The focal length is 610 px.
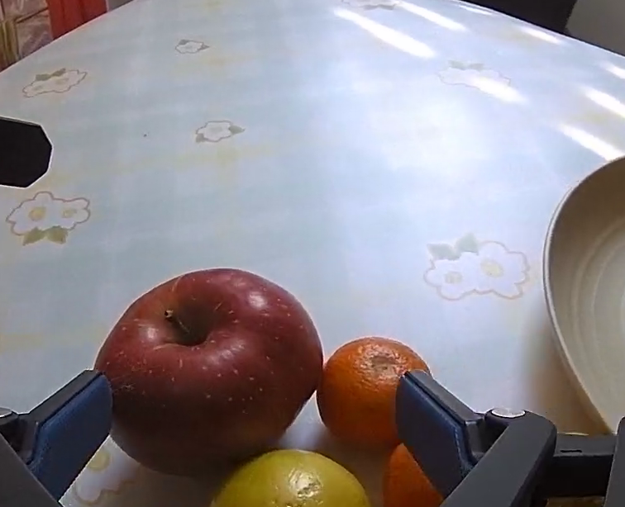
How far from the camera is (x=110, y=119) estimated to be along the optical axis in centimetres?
35.1

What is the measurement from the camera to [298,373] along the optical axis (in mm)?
175

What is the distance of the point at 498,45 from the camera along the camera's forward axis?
40.3 centimetres

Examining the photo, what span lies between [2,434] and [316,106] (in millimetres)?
292

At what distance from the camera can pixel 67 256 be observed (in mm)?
272

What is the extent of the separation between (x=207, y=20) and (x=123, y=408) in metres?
0.364

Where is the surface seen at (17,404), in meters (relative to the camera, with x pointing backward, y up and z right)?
(-0.216, -0.060, -0.113)

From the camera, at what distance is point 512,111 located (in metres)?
0.342

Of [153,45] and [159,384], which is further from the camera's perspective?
[153,45]

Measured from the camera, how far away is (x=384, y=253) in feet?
0.872

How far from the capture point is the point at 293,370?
0.568 feet

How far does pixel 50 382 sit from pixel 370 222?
15.4 cm

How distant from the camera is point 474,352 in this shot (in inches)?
8.96

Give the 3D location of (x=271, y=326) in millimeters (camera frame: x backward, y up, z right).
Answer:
(-172, -20, -11)

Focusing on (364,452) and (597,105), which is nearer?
(364,452)

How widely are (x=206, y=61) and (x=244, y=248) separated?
0.602 feet

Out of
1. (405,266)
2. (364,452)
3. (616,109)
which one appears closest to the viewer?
(364,452)

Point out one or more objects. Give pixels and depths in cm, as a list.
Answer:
- yellow citrus [292,499]: 14.8 cm
